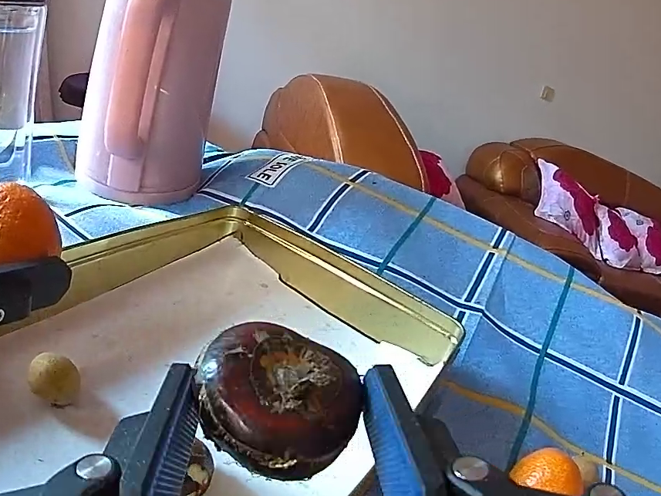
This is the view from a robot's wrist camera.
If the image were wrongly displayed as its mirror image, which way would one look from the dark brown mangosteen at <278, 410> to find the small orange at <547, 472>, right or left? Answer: left
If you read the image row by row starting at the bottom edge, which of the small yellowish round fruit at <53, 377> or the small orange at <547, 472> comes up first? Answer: the small orange
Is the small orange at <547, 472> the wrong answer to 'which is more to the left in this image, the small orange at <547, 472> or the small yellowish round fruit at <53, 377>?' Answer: yes
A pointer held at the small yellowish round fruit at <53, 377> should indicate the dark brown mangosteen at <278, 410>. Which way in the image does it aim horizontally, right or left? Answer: right
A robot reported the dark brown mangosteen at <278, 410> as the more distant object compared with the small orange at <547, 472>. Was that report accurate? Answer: no
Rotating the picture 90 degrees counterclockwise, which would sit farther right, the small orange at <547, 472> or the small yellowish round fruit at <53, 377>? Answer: the small orange
